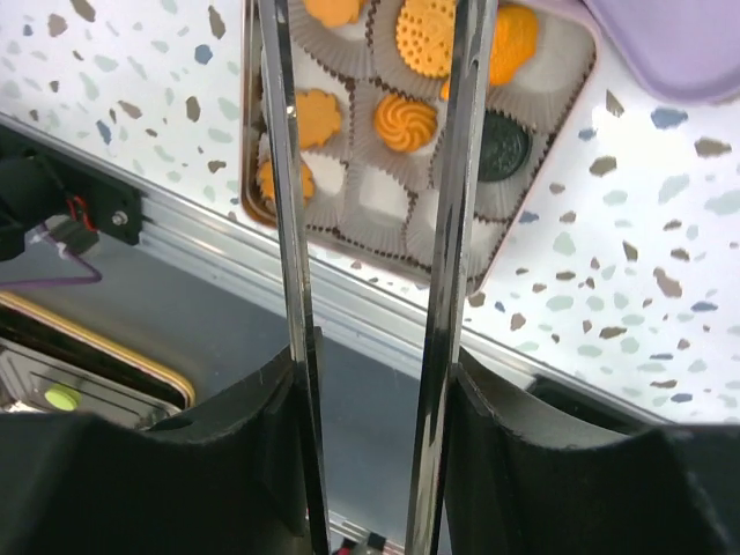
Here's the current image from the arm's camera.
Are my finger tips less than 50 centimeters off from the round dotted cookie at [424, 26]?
Yes.

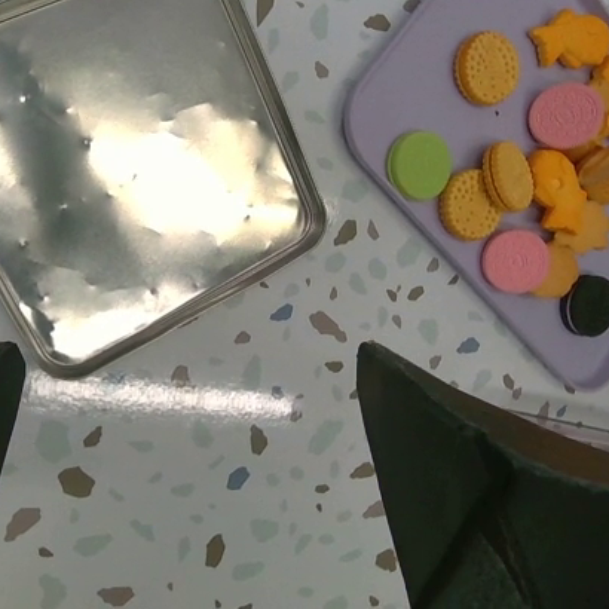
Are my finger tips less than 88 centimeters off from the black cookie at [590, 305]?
Yes.

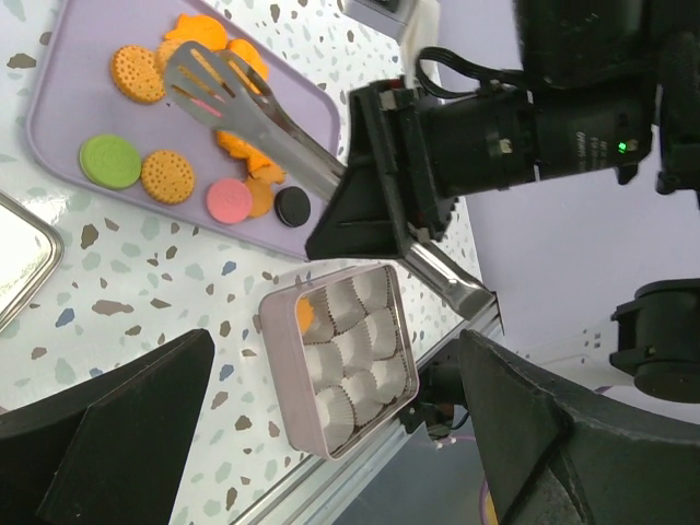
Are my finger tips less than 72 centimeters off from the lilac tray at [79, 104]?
Yes.

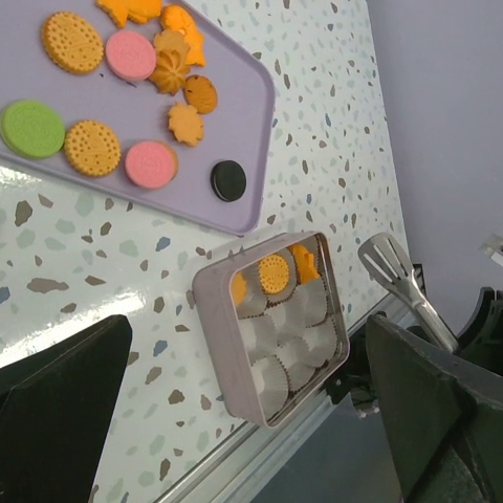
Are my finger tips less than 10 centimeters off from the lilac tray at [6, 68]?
No.

